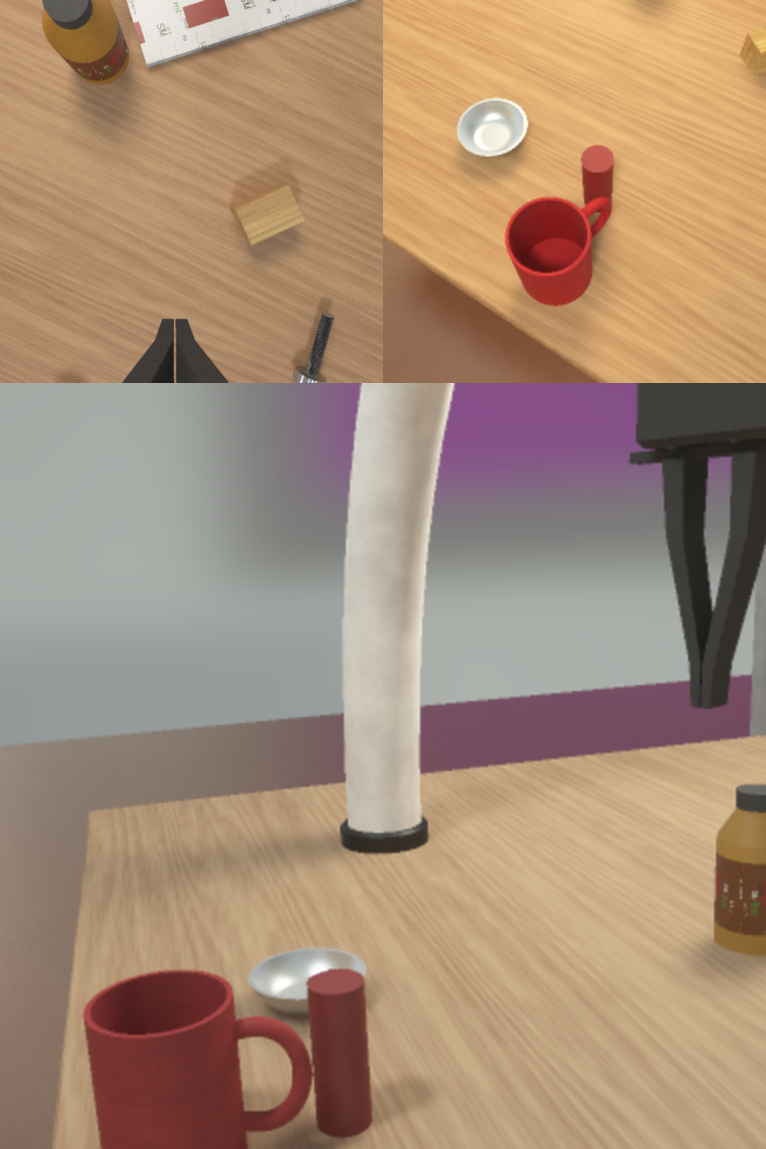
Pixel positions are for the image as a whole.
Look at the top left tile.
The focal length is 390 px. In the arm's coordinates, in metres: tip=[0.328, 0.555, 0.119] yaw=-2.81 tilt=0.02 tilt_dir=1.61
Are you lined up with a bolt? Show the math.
Bolt: pixel (316, 353)
Where the gripper would land: (175, 249)
Offset right in the image ≈ 0.128 m
Offset up in the image ≈ -0.092 m
Image right, in the arm's axes = (cos(yaw), sin(yaw)) = (cos(-2.81), sin(-2.81)) = (-0.946, -0.326)
Image up, in the arm's axes = (-sin(yaw), cos(yaw)) = (0.326, -0.946)
Move = offset right * image right + offset up * image up = 0.128 * (-0.946, -0.326) + (-0.092) * (0.326, -0.946) = (-0.151, 0.045) m
New position = tip + move = (0.328, 0.555) + (-0.151, 0.045) = (0.177, 0.600) m
Length of the move = sqrt((-0.151)^2 + 0.045^2) = 0.158 m
Lined up (within 0.02 m)? 0.158 >= 0.02, so no
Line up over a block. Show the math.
Block: pixel (267, 214)
Where the gripper would land: (175, 249)
Offset right in the image ≈ 0.078 m
Offset up in the image ≈ 0.037 m
Image right, in the arm's axes = (cos(yaw), sin(yaw)) = (cos(-2.81), sin(-2.81)) = (-0.946, -0.326)
Image up, in the arm's axes = (-sin(yaw), cos(yaw)) = (0.326, -0.946)
Move = offset right * image right + offset up * image up = 0.078 * (-0.946, -0.326) + 0.037 * (0.326, -0.946) = (-0.062, -0.060) m
New position = tip + move = (0.328, 0.555) + (-0.062, -0.060) = (0.266, 0.495) m
Length of the move = sqrt((-0.062)^2 + (-0.060)^2) = 0.086 m
Lined up already (within 0.02 m)? 0.086 >= 0.02, so no
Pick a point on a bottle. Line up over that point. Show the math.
Bottle: pixel (87, 38)
Where the gripper would land: (175, 249)
Offset right in the image ≈ -0.062 m
Offset up in the image ≈ 0.166 m
Image right, in the arm's axes = (cos(yaw), sin(yaw)) = (cos(-2.81), sin(-2.81)) = (-0.946, -0.326)
Image up, in the arm's axes = (-sin(yaw), cos(yaw)) = (0.326, -0.946)
Move = offset right * image right + offset up * image up = -0.062 * (-0.946, -0.326) + 0.166 * (0.326, -0.946) = (0.113, -0.137) m
New position = tip + move = (0.328, 0.555) + (0.113, -0.137) = (0.441, 0.418) m
Length of the move = sqrt(0.113^2 + (-0.137)^2) = 0.178 m
Lined up already (within 0.02 m)? 0.178 >= 0.02, so no
